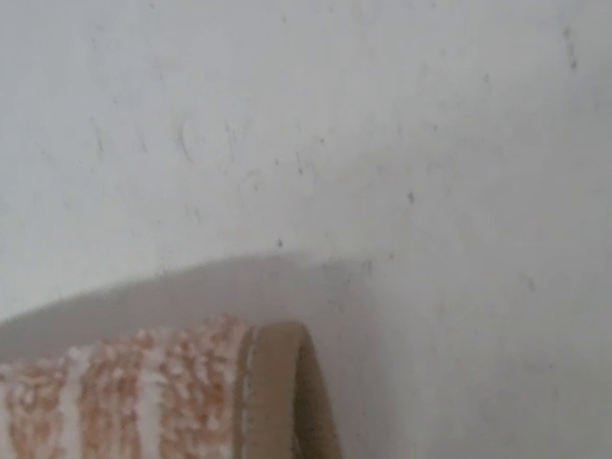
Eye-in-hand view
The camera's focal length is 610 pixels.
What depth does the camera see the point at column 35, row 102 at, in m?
0.108 m
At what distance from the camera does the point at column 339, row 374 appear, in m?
0.092 m
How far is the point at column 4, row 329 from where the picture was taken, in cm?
10.7 cm
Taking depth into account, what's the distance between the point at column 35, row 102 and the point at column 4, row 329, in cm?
3.8 cm
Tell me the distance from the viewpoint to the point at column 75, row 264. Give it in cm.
10.4 cm
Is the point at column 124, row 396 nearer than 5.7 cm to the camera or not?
No
